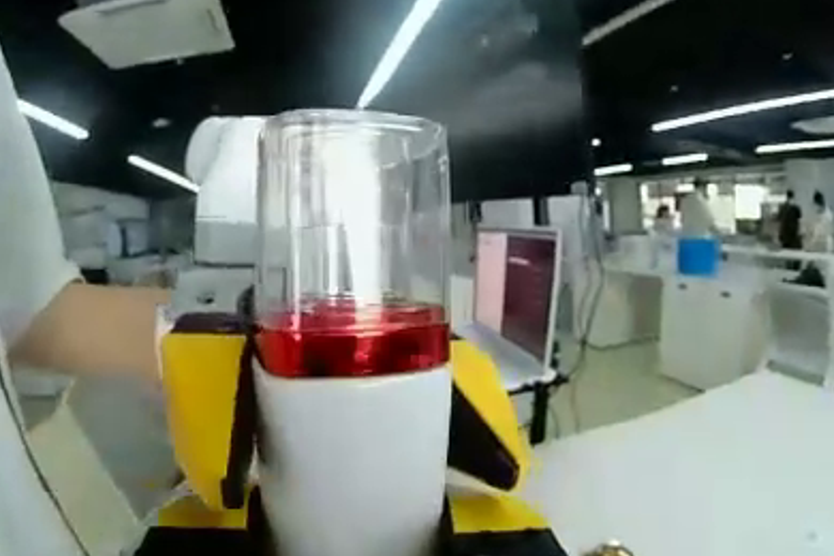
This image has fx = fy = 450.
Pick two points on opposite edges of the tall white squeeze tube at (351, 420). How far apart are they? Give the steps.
Real span ≈ 3.6 cm
Endpoints: (259, 420), (448, 420)
Span in the image = 448 − 259 = 189 px
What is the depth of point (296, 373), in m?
0.077
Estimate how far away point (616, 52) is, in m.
3.151
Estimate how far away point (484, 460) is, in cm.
9.1
